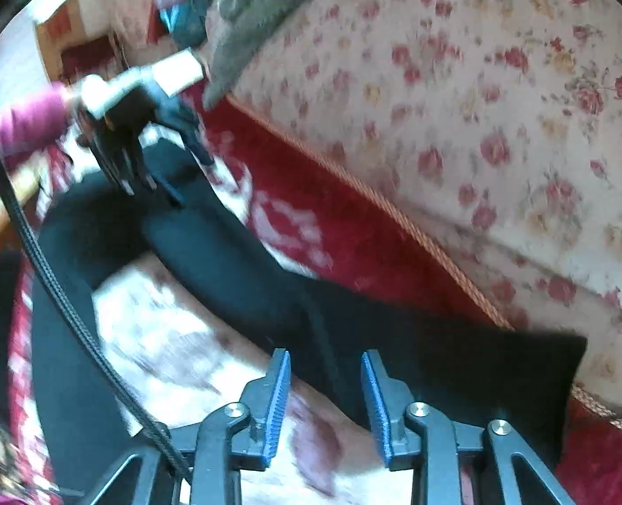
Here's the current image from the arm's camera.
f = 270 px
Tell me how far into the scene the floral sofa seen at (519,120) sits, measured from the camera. Roughly 6 in from the viewpoint.
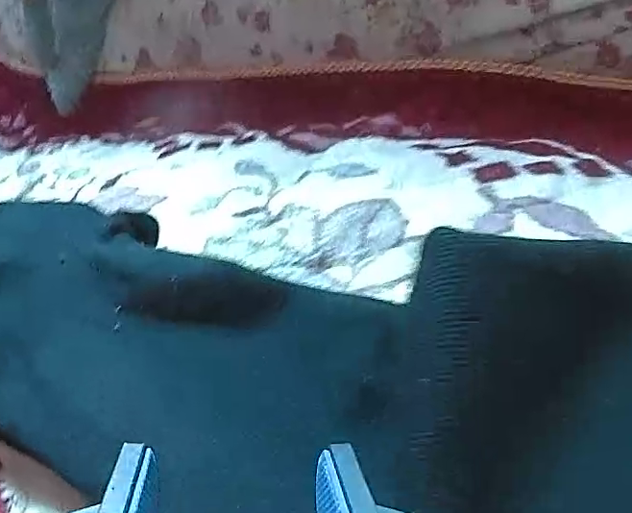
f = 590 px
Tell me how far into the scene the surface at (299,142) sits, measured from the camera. Roughly 17 in from the viewpoint.
